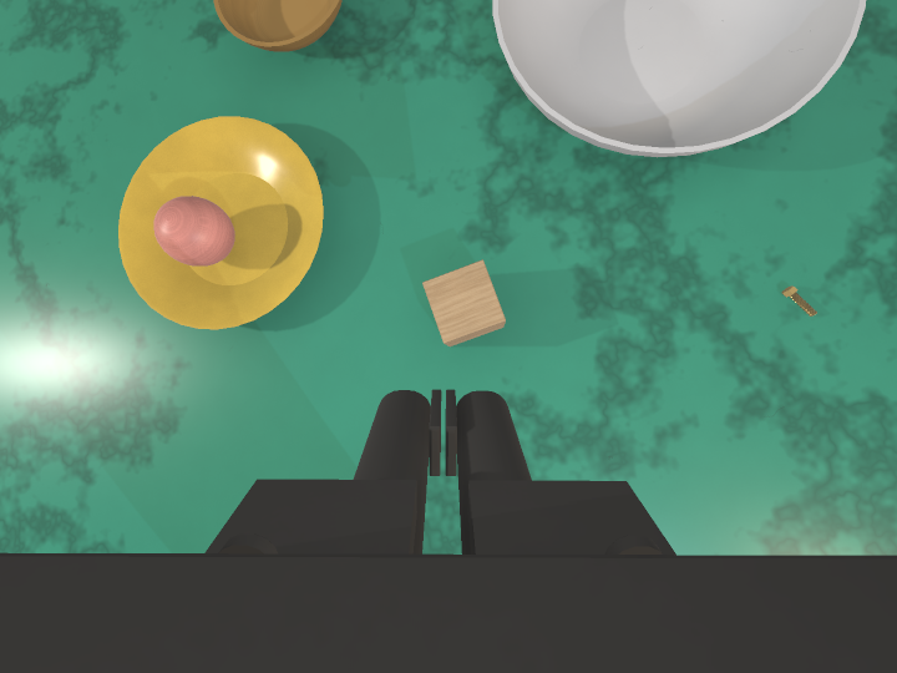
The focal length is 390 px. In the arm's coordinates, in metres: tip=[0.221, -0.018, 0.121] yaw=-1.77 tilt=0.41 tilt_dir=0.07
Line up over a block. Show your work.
Block: at (465, 303)
Going straight down, the gripper lands at: (471, 385)
Error right in the image: about -0.001 m
Error up in the image: about 0.046 m
Image right, in the arm's axes = (cos(yaw), sin(yaw)) = (cos(-1.77), sin(-1.77)) = (-0.198, -0.980)
Image up, in the arm's axes = (-sin(yaw), cos(yaw)) = (0.980, -0.198)
Move = error right * image right + error up * image up = -0.001 * (-0.198, -0.980) + 0.046 * (0.980, -0.198) = (0.045, -0.008) m
New position = tip + move = (0.221, -0.018) + (0.045, -0.008) = (0.266, -0.026) m
Distance to move = sqrt(0.045^2 + (-0.008)^2) = 0.046 m
Lined up to begin with (within 0.02 m)? 0.046 >= 0.02, so no
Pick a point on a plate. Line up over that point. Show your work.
Plate: at (258, 211)
Going straight down, the gripper lands at: (471, 385)
Error right in the image: about -0.145 m
Error up in the image: about 0.117 m
Image right, in the arm's axes = (cos(yaw), sin(yaw)) = (cos(-1.77), sin(-1.77)) = (-0.198, -0.980)
Image up, in the arm's axes = (-sin(yaw), cos(yaw)) = (0.980, -0.198)
Move = error right * image right + error up * image up = -0.145 * (-0.198, -0.980) + 0.117 * (0.980, -0.198) = (0.143, 0.119) m
New position = tip + move = (0.221, -0.018) + (0.143, 0.119) = (0.364, 0.101) m
Distance to move = sqrt(0.143^2 + 0.119^2) = 0.186 m
Lined up to begin with (within 0.02 m)? 0.186 >= 0.02, so no
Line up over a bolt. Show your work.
Bolt: at (799, 300)
Going straight down, the gripper lands at: (471, 385)
Error right in the image: about 0.191 m
Error up in the image: about 0.051 m
Image right, in the arm's axes = (cos(yaw), sin(yaw)) = (cos(-1.77), sin(-1.77)) = (-0.198, -0.980)
Image up, in the arm's axes = (-sin(yaw), cos(yaw)) = (0.980, -0.198)
Move = error right * image right + error up * image up = 0.191 * (-0.198, -0.980) + 0.051 * (0.980, -0.198) = (0.012, -0.197) m
New position = tip + move = (0.221, -0.018) + (0.012, -0.197) = (0.233, -0.215) m
Distance to move = sqrt(0.012^2 + (-0.197)^2) = 0.197 m
Lined up to begin with (within 0.02 m)? 0.197 >= 0.02, so no
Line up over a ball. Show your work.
Ball: at (194, 231)
Going straight down, the gripper lands at: (471, 385)
Error right in the image: about -0.160 m
Error up in the image: about 0.089 m
Image right, in the arm's axes = (cos(yaw), sin(yaw)) = (cos(-1.77), sin(-1.77)) = (-0.198, -0.980)
Image up, in the arm's axes = (-sin(yaw), cos(yaw)) = (0.980, -0.198)
Move = error right * image right + error up * image up = -0.160 * (-0.198, -0.980) + 0.089 * (0.980, -0.198) = (0.119, 0.139) m
New position = tip + move = (0.221, -0.018) + (0.119, 0.139) = (0.340, 0.121) m
Distance to move = sqrt(0.119^2 + 0.139^2) = 0.183 m
Lined up to begin with (within 0.02 m)? 0.183 >= 0.02, so no
